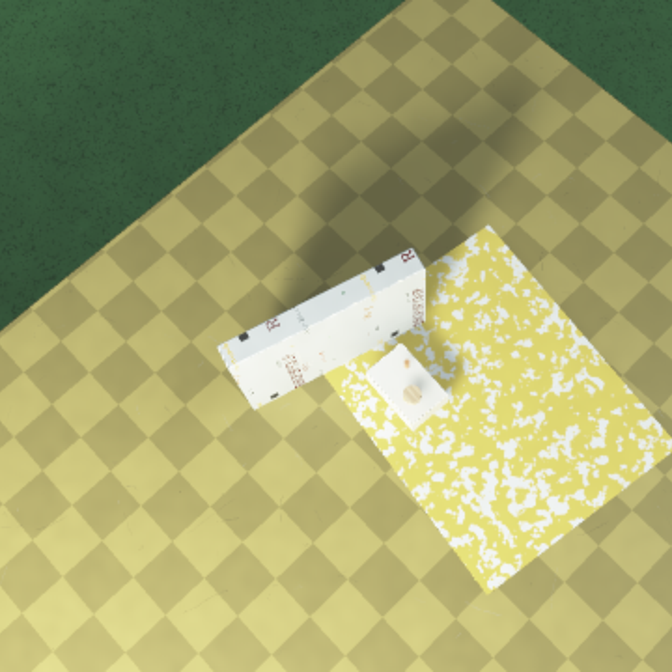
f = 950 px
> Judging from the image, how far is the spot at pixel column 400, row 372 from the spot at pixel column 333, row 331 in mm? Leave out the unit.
85
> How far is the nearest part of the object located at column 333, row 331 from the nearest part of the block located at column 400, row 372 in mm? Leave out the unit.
15
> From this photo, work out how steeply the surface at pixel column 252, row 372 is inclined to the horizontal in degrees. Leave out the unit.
90
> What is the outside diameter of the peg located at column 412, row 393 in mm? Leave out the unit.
16
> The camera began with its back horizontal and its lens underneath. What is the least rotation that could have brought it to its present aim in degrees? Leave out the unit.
21
